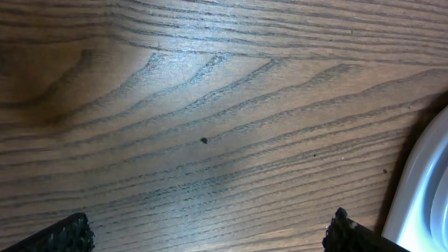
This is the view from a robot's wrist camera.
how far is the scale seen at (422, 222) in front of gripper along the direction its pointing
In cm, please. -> 7.6 centimetres.
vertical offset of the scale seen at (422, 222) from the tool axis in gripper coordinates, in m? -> Down 0.072 metres.
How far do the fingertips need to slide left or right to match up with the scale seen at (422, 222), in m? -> Right 0.165 metres.
